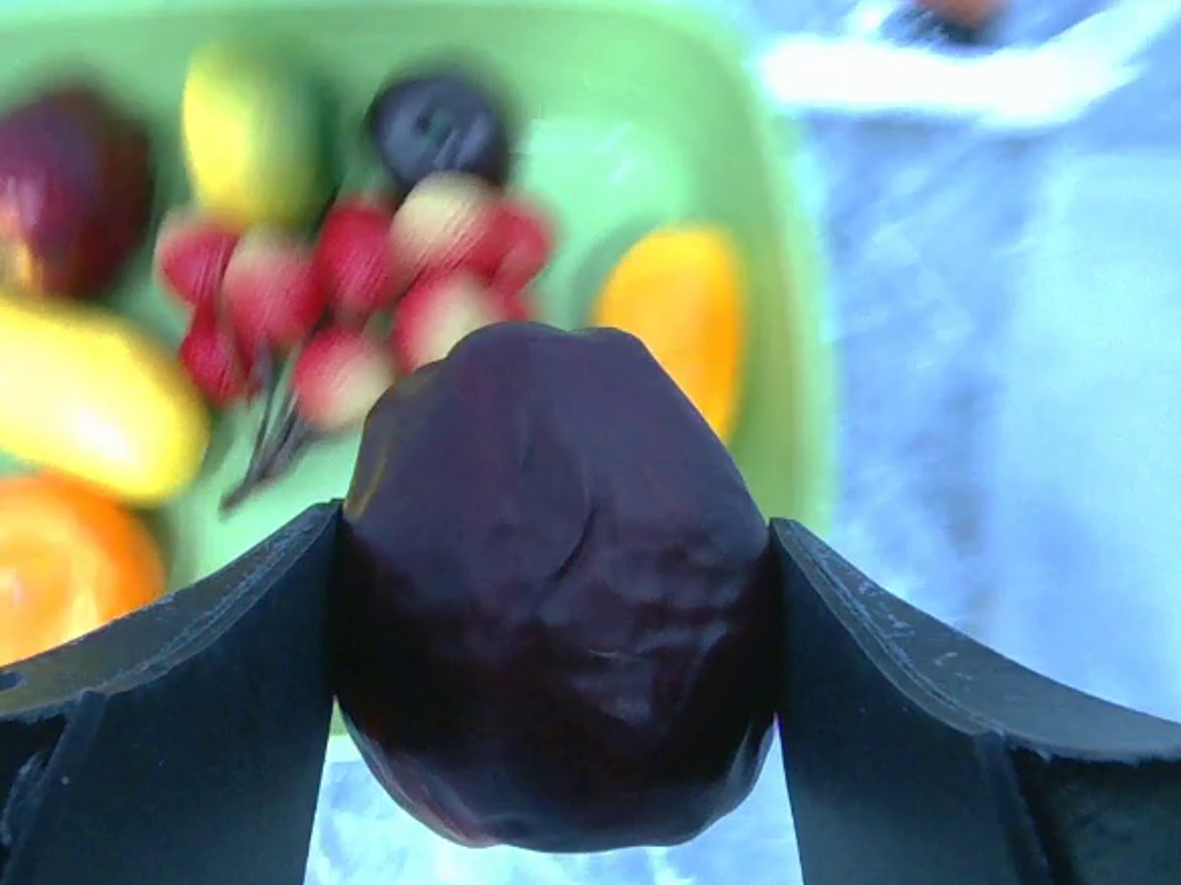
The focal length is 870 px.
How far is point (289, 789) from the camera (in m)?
0.110
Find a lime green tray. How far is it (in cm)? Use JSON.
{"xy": [657, 142], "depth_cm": 39.5}
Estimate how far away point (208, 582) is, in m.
0.107
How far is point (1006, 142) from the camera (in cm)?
41.7
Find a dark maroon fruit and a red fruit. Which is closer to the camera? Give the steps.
Dark maroon fruit: at (554, 617), depth ≈ 11.3 cm
Red fruit: at (346, 370), depth ≈ 30.5 cm
Compare the depths: 11.3 < 30.5
Closer to the camera: dark maroon fruit
